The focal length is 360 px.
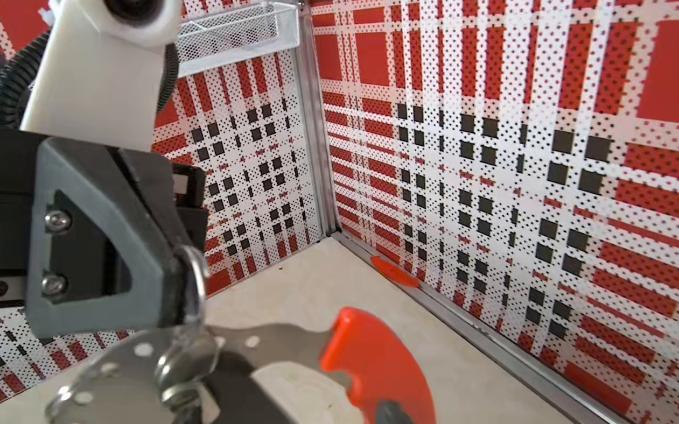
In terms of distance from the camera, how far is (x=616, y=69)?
0.352m

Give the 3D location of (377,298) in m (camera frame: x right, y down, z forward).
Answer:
(0.059, 0.139, 0.627)

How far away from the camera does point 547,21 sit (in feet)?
1.236

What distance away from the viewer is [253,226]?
75.6cm

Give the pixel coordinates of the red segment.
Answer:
[379, 360]

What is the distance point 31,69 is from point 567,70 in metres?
0.422

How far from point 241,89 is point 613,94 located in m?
0.519

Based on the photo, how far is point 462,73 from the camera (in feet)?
1.537

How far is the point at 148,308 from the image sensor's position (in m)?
0.087

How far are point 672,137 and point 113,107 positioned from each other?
1.356ft

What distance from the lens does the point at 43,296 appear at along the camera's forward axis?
0.367 ft

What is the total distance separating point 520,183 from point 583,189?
0.065 meters

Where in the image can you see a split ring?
(196,276)

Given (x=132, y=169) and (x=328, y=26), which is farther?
(x=328, y=26)

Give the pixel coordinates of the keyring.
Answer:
(118, 416)

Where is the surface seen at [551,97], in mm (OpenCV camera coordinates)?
(206, -106, 402)

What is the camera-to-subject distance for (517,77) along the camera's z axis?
1.377 ft

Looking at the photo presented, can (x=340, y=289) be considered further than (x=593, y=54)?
Yes

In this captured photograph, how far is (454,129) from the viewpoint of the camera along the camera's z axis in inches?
20.09

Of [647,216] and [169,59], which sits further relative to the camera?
[647,216]
